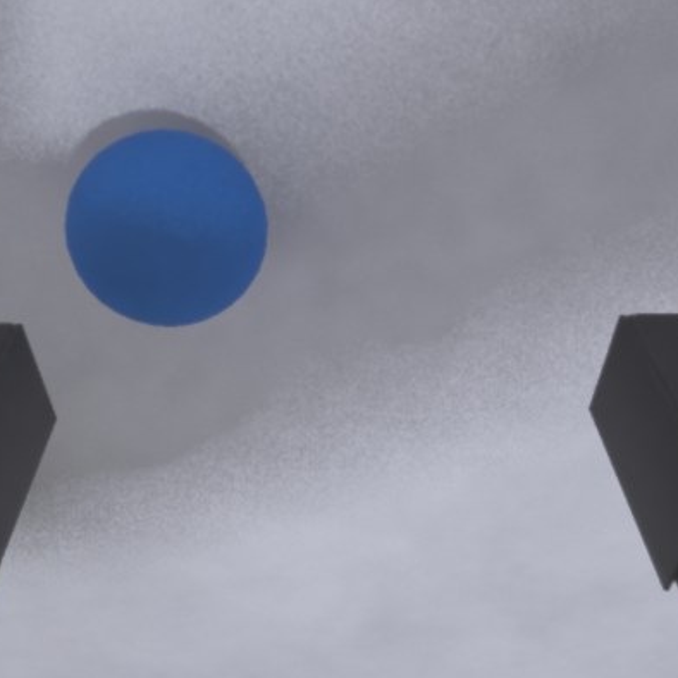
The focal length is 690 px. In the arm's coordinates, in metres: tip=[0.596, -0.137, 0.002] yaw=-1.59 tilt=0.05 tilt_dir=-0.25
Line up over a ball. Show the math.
Ball: at (166, 228)
Going straight down, the gripper lands at: (320, 206)
Offset right in the image ≈ -0.027 m
Offset up in the image ≈ 0.015 m, after correcting for the viewing angle (in raw pixels, the point is below the landing spot)
Image right, in the arm's axes = (cos(yaw), sin(yaw)) = (cos(-1.59), sin(-1.59)) = (-0.019, -1.000)
Image up, in the arm's axes = (-sin(yaw), cos(yaw)) = (1.000, -0.019)
Move = offset right × image right + offset up × image up = -0.027 × (-0.019, -1.000) + 0.015 × (1.000, -0.019) = (0.016, 0.027) m
Target = tip + move = (0.596, -0.137) + (0.016, 0.027) = (0.612, -0.110) m
Length of the move = √(0.016² + 0.027²) = 0.031 m
Lined up before moving (within 0.02 m)? 0.031 ≥ 0.02, so no
